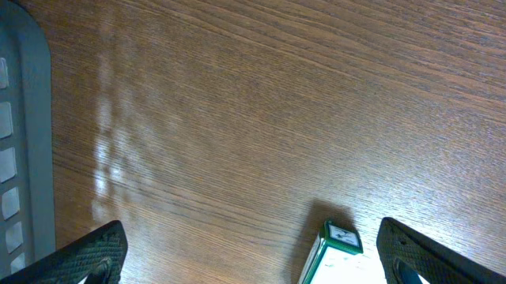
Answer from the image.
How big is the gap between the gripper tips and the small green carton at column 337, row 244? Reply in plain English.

The fingertips are 5.3 inches from the small green carton.

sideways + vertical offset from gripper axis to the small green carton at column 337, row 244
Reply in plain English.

Aligning the claw with the small green carton at column 337, row 244 in gripper coordinates takes 2.6 inches right and 3.5 inches down.

